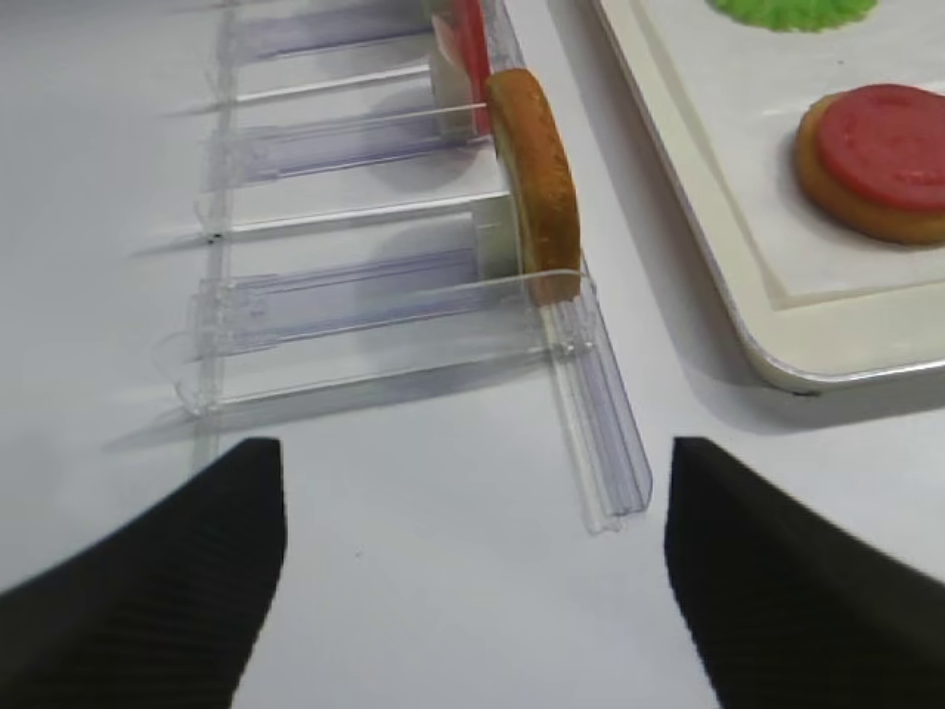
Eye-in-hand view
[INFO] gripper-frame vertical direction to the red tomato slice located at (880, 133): Up.
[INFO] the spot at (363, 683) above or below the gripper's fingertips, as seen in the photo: Below.
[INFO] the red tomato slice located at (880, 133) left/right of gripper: Right.
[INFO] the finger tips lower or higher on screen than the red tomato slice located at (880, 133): Lower.
